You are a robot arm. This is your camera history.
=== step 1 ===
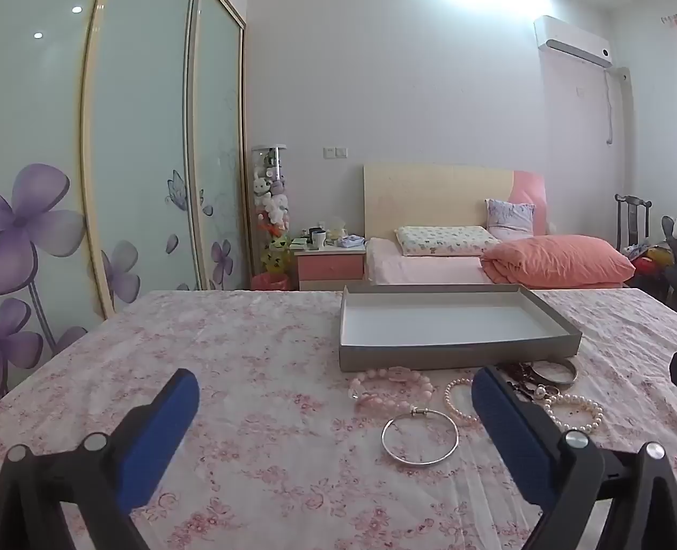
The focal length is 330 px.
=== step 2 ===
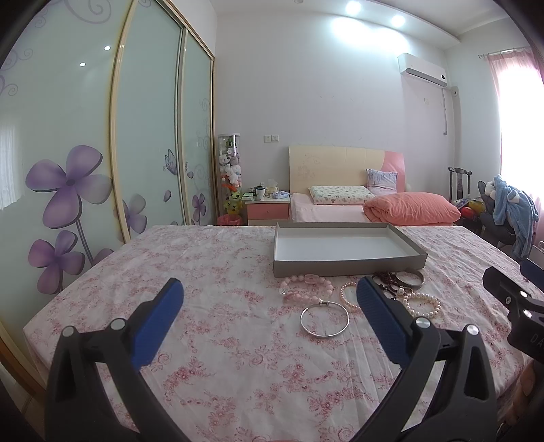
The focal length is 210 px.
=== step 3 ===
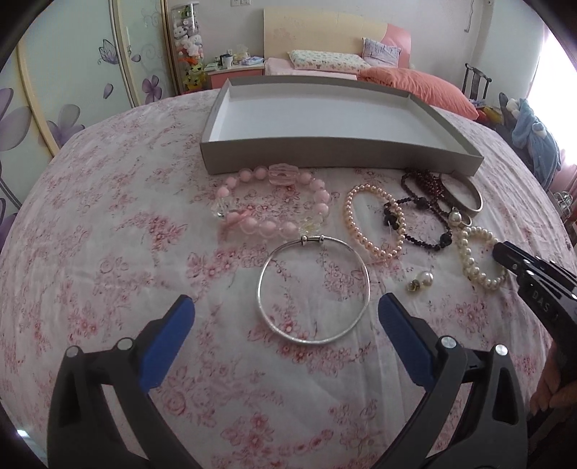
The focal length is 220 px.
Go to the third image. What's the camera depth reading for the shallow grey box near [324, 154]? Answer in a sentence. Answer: It's 0.6 feet away.
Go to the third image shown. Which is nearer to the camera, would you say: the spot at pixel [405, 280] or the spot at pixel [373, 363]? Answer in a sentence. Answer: The closer one is the spot at pixel [373, 363].
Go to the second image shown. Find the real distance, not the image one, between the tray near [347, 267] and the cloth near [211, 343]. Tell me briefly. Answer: Around 0.9 feet.
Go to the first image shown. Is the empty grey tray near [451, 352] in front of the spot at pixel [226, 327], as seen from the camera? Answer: yes
